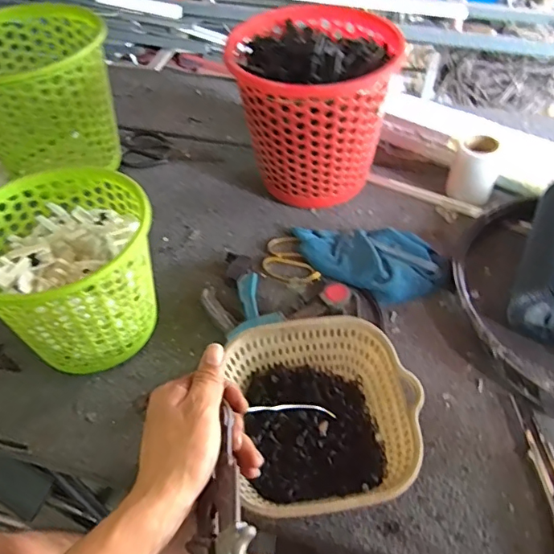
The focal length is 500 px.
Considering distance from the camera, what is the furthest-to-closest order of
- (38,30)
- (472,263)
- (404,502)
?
1. (38,30)
2. (472,263)
3. (404,502)

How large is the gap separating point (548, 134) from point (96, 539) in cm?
106.9

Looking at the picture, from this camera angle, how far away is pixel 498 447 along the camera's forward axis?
0.568 metres

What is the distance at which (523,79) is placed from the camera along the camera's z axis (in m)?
1.907

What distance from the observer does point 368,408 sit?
1.904 ft

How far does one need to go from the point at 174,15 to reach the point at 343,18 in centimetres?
157.7

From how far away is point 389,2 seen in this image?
7.146 feet

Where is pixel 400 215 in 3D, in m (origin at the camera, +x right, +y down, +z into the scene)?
(0.207, -0.103, 0.829)

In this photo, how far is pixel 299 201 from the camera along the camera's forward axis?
81.0 cm

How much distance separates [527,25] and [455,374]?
242.5cm

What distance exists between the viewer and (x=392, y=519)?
0.522 metres

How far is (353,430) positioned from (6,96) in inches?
25.01

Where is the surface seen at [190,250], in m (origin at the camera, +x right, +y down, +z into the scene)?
(-0.136, -0.043, 0.791)

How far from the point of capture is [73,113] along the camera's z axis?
2.503 ft

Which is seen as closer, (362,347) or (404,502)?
(404,502)

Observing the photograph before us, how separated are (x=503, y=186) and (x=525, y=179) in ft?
0.154

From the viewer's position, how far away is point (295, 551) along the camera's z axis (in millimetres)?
826

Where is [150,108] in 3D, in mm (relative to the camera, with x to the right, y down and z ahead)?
(-276, -369, 1078)

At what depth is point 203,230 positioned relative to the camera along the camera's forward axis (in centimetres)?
81.0

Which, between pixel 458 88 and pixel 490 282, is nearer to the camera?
pixel 490 282

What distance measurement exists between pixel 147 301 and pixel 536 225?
0.549 metres

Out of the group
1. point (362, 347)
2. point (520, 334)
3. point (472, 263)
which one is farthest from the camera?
point (472, 263)

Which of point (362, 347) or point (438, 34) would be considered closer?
point (362, 347)
